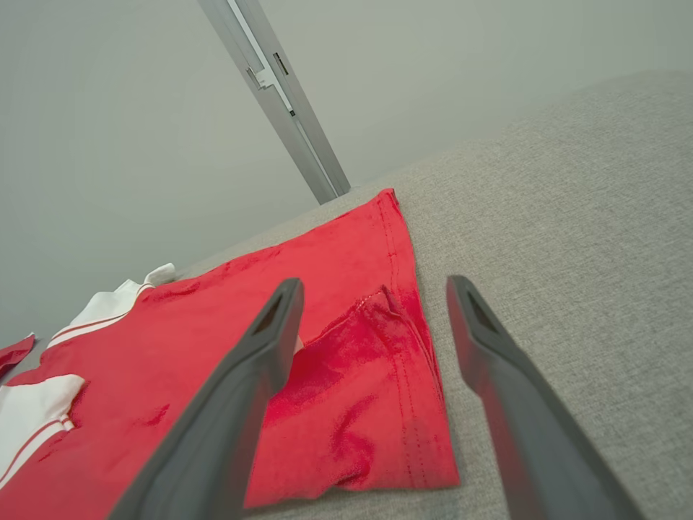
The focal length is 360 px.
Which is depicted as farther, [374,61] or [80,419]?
[374,61]

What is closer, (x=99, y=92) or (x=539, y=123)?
(x=539, y=123)

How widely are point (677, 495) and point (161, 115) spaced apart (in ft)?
2.409

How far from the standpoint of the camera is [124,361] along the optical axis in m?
0.313

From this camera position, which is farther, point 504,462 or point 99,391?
point 99,391

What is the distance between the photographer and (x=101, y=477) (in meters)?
0.203

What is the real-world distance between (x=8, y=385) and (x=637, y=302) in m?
0.549

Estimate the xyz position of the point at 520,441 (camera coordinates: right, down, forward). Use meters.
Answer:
(0.031, 0.032, 0.062)

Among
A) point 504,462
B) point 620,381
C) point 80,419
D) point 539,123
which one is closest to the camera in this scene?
point 504,462

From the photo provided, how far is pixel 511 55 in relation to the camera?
0.574 m

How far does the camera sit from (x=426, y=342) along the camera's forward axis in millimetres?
184

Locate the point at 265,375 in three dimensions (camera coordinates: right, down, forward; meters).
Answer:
(-0.018, 0.026, 0.079)

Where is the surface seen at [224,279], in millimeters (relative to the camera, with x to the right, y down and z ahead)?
(-116, 19, 347)

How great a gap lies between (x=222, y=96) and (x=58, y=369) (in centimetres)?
45.9

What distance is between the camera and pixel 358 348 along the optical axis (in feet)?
0.635

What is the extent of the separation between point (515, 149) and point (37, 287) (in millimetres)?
992

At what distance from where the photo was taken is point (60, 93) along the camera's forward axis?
586mm

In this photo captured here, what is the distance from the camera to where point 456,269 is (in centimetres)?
22.2

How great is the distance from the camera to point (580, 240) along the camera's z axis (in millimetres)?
199

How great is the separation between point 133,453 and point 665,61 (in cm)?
90.2

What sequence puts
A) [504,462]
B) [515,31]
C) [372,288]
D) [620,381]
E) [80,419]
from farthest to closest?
[515,31] > [80,419] > [372,288] > [620,381] > [504,462]

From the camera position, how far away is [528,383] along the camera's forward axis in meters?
0.070

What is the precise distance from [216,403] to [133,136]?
704 mm
